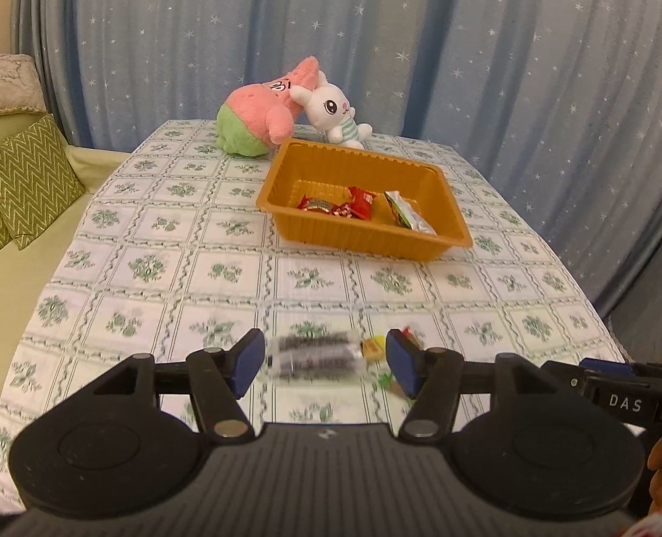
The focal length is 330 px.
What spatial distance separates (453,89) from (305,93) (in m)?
0.484

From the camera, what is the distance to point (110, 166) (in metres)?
0.893

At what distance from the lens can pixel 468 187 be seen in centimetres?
64.2

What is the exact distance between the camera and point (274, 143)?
51.6 cm

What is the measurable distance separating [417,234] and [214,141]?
486 millimetres

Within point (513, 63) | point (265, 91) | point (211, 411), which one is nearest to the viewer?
point (211, 411)

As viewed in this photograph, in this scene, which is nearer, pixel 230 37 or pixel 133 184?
pixel 133 184

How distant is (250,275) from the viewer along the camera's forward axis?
0.369 m

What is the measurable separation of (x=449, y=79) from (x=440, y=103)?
0.076 meters

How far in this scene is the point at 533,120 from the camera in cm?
76.4

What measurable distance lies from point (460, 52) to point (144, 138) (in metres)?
1.088

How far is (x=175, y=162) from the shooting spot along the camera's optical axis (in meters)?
0.531

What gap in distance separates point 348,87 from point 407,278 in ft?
2.194

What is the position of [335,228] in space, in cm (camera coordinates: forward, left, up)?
(38.8, -0.5, 4.7)

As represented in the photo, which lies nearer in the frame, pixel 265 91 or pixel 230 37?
pixel 265 91

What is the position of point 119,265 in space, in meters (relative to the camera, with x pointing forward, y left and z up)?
(0.337, 0.257, 0.002)

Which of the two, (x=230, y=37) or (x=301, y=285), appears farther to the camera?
(x=230, y=37)

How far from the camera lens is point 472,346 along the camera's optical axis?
33.8 centimetres

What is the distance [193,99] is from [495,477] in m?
1.092

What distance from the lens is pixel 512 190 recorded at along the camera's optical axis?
933mm

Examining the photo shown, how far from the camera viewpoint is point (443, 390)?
0.077m

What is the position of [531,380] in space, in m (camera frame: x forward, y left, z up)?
(0.076, -0.058, -0.033)

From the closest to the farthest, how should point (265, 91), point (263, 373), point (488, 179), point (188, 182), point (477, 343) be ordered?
point (263, 373) < point (477, 343) < point (188, 182) < point (265, 91) < point (488, 179)
